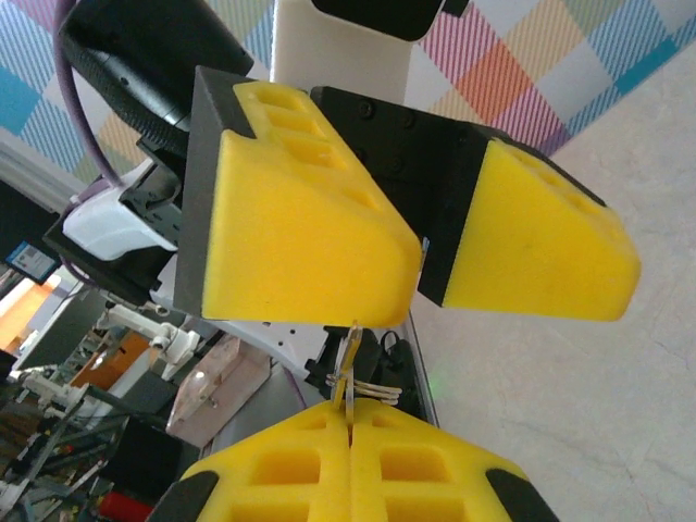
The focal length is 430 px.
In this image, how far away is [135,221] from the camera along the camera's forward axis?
0.983 feet

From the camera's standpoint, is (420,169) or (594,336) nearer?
(420,169)

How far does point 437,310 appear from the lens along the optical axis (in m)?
0.612

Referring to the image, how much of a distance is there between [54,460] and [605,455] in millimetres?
3572

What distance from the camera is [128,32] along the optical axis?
0.162 meters

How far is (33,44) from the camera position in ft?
1.952

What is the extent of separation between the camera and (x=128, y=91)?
0.180 metres

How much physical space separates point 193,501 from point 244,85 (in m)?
0.081

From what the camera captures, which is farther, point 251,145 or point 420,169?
point 420,169

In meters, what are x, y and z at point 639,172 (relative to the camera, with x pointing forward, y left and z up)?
(0.486, -0.341, 0.104)

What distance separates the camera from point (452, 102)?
655 mm

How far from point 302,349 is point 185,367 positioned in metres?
1.039

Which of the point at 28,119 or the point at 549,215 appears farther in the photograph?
the point at 28,119

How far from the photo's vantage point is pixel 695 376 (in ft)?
1.072

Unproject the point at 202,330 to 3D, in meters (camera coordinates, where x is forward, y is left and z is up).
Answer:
(1.322, 0.434, -0.210)

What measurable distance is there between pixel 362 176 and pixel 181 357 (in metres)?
1.384

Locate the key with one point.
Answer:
(350, 360)

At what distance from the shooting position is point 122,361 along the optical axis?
132.13 inches
